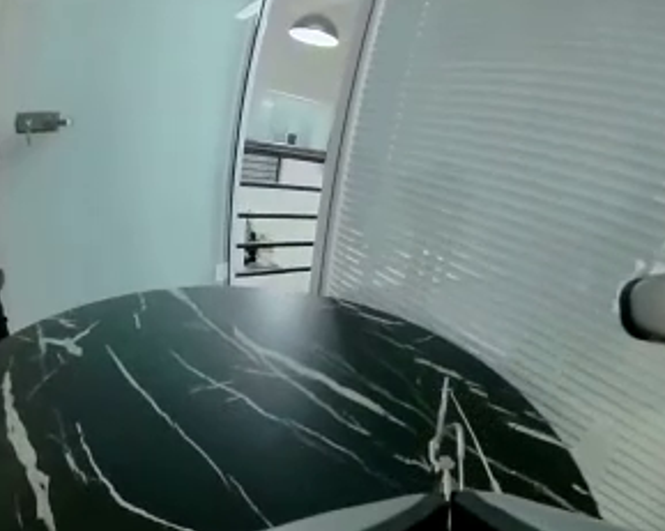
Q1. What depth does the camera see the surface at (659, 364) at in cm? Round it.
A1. It's 31 centimeters away.

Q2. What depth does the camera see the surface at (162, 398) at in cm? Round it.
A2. Looks like 38 centimeters.

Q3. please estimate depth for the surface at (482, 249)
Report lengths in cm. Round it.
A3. Somewhere near 57 centimeters.

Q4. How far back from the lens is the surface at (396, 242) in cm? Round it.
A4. That's 76 centimeters.

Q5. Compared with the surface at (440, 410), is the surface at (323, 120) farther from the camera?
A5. yes

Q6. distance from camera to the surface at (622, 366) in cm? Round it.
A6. About 36 centimeters.

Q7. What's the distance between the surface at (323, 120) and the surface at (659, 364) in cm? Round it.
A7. They're about 352 centimeters apart.

